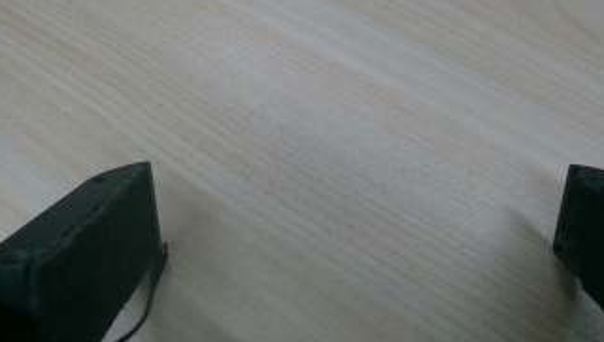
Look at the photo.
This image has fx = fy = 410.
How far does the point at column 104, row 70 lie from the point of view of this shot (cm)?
approximately 12.2 cm
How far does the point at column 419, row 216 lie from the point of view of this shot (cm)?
approximately 10.1 cm
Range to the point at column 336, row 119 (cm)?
approximately 11.3 cm
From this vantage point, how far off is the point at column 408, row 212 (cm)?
approximately 10.1 cm
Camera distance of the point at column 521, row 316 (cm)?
approximately 9.0 cm
